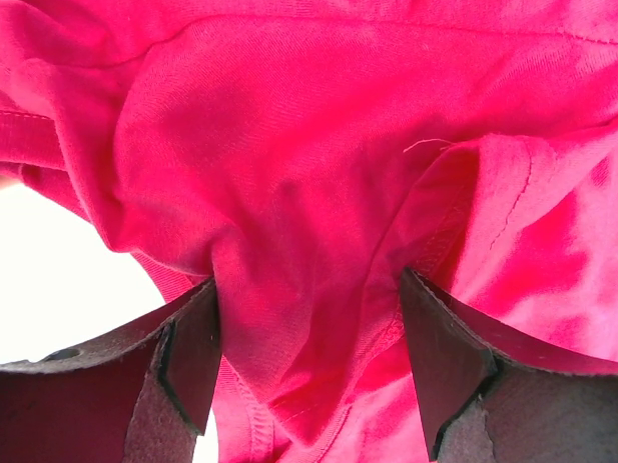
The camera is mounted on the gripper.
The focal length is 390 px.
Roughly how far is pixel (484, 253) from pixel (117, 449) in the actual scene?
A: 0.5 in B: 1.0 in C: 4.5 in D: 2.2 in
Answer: C: 4.5 in
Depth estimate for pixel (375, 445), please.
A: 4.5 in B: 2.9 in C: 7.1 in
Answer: C: 7.1 in
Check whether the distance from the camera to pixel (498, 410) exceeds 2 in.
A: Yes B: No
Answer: A: Yes
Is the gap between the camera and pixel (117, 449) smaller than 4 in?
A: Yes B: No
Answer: A: Yes
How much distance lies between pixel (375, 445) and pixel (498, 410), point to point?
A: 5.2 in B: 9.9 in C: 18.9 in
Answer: A: 5.2 in
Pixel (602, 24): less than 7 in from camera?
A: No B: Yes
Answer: B: Yes
